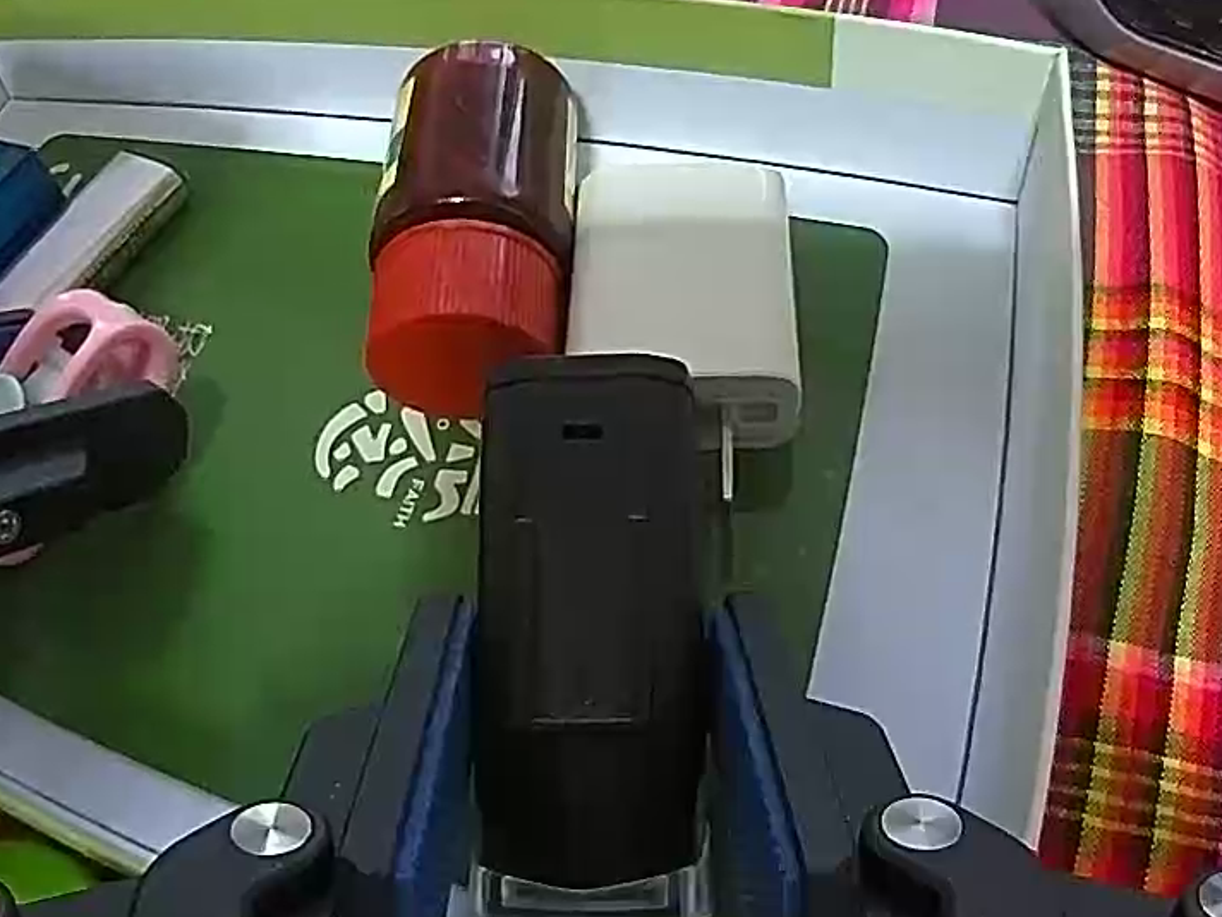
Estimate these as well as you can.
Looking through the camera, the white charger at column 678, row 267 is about 0.149 m away.
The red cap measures 0.026 m across.
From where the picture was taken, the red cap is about 0.140 m away.
